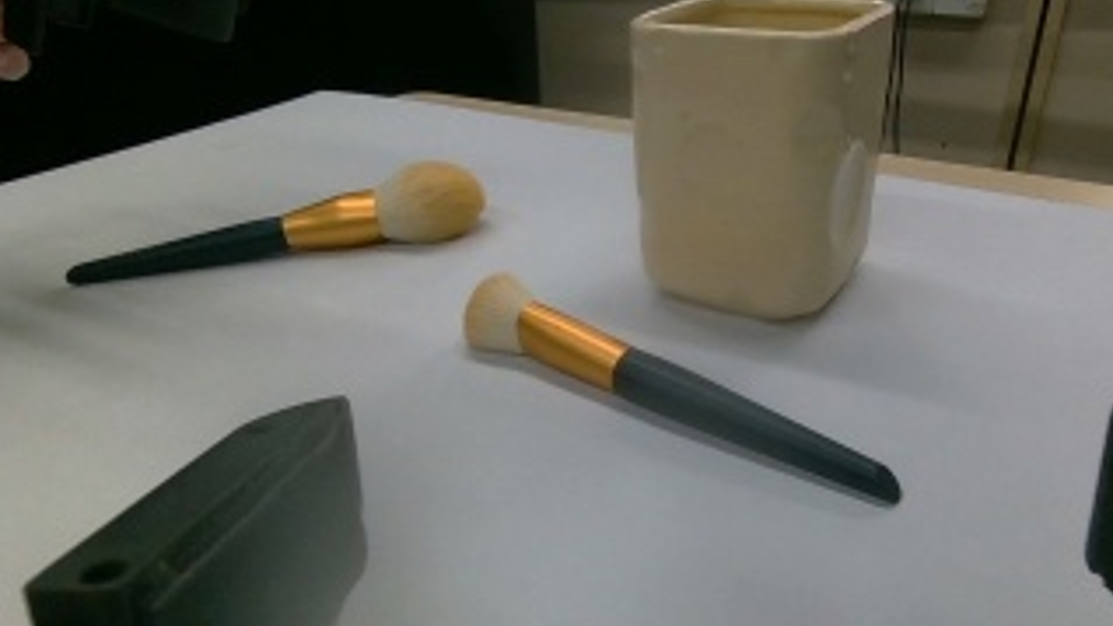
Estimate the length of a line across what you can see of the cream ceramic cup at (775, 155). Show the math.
Actual size ≈ 9.0 cm
Edges: (635, 155), (873, 155)
Size in pixels = 873 - 635 = 238 px
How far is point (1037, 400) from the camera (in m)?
0.252
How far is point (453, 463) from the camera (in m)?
0.238
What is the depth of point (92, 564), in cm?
5.7
